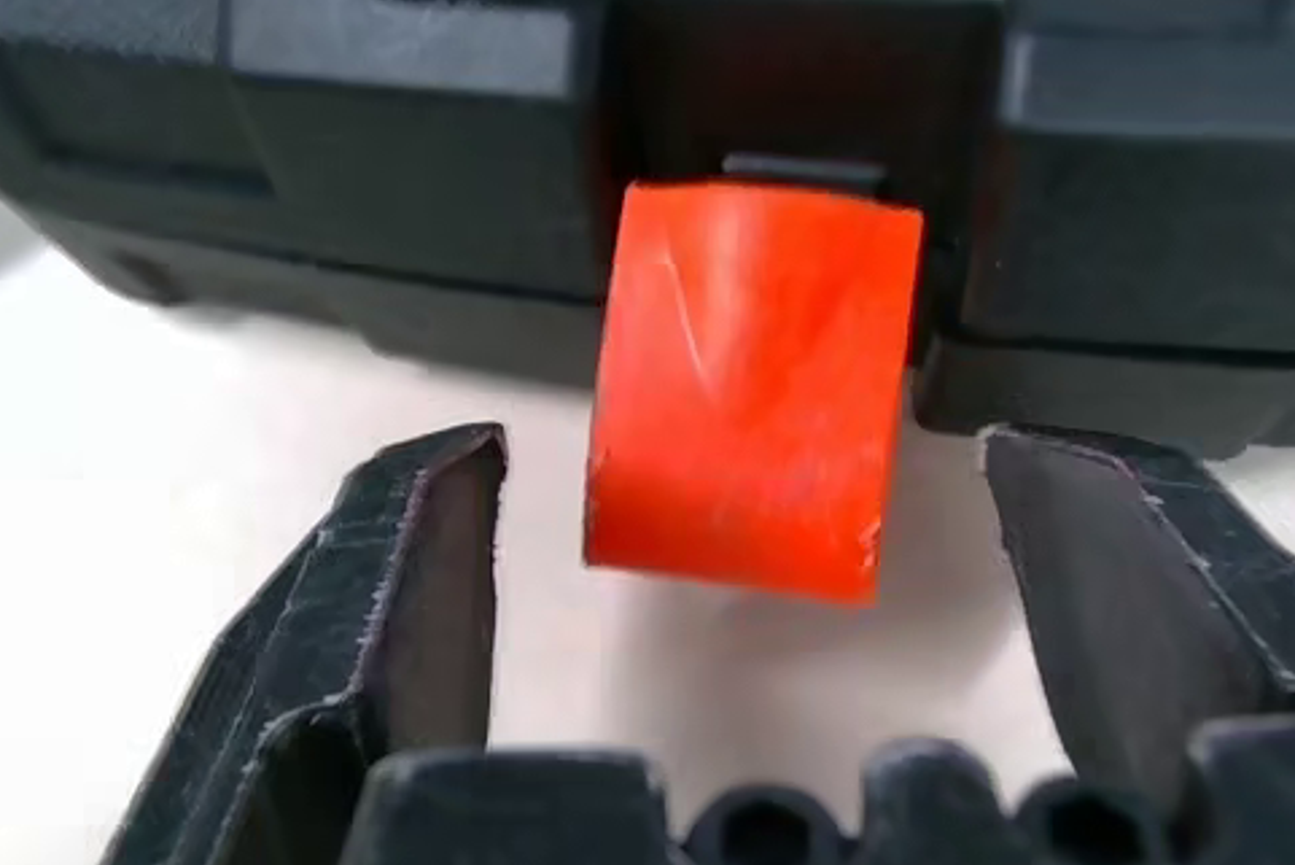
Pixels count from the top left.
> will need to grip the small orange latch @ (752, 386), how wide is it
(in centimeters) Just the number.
2.8
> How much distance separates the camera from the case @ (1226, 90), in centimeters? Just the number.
8.3
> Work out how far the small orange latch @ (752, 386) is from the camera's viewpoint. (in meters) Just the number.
0.093
